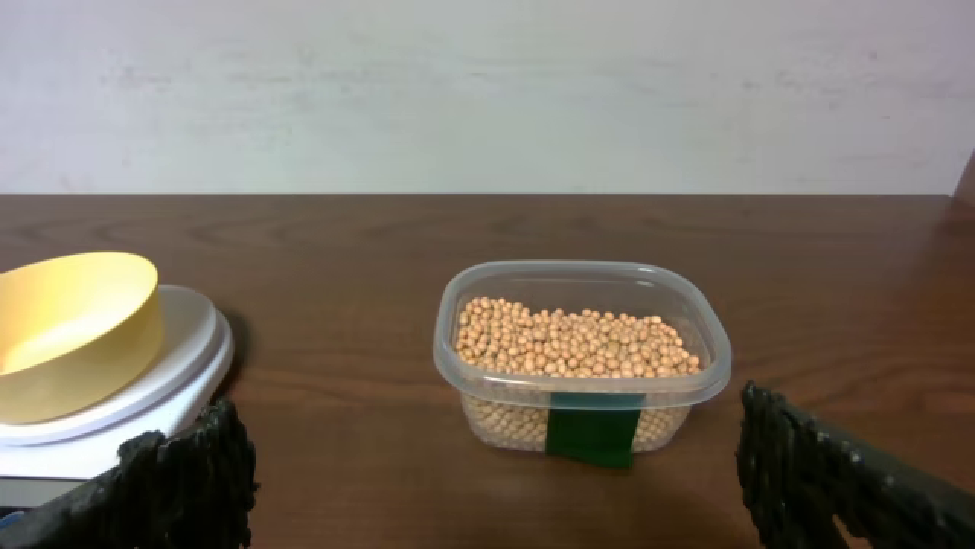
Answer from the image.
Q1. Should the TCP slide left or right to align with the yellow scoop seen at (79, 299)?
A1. Confirmed: left.

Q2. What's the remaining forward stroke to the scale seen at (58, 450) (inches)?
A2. I'd say 5 in.

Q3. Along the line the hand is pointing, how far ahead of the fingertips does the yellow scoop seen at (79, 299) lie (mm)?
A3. The yellow scoop seen at (79, 299): 209 mm.

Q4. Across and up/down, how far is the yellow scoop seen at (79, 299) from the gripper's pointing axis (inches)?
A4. Shift 10 in left and 3 in down.

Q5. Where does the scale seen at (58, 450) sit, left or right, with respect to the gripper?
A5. I'm going with left.

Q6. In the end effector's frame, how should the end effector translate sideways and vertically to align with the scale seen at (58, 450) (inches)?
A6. It's 9 in left and 5 in down.

